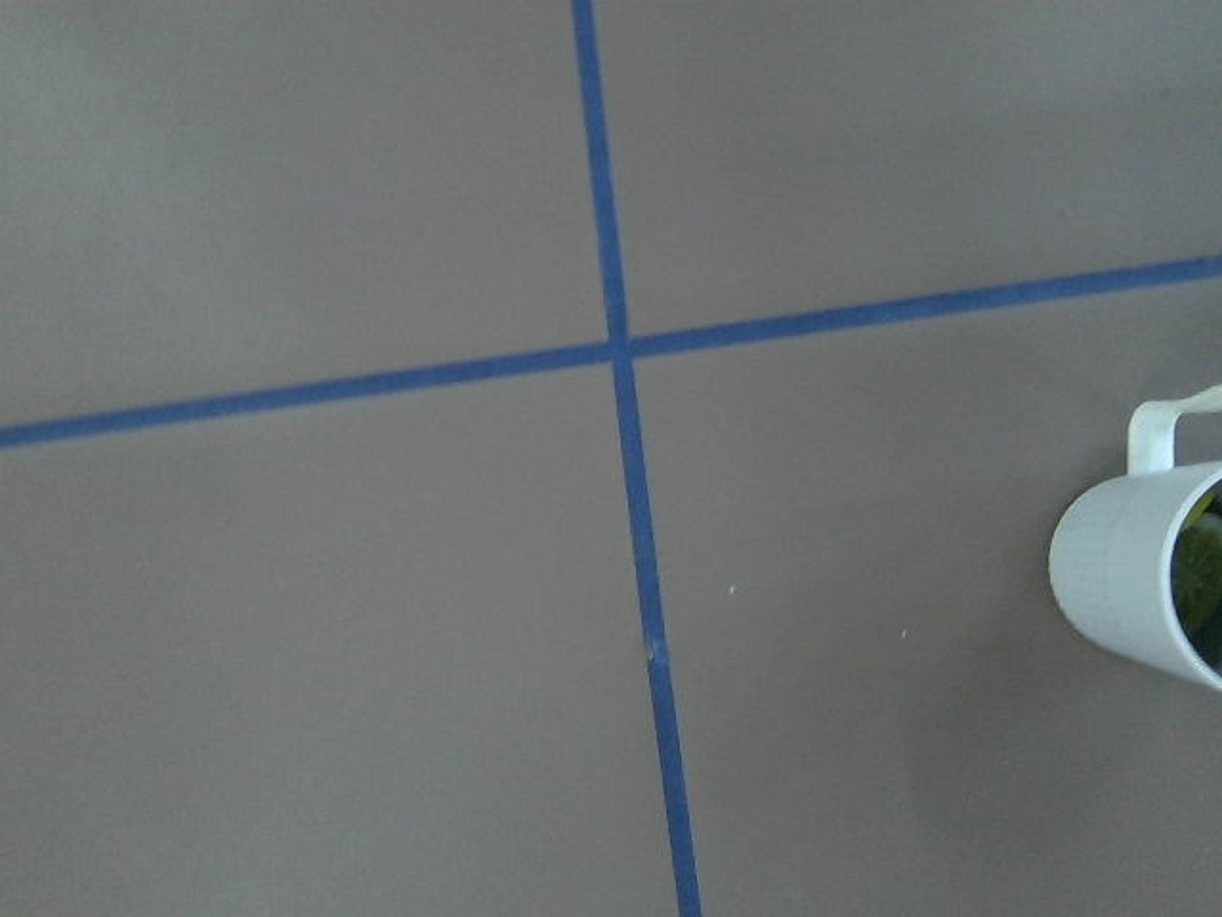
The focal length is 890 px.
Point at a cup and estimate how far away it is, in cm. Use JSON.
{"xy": [1114, 543], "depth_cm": 34.2}
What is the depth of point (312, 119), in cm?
40.0
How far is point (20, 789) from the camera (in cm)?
40.5
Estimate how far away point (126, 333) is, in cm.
40.4
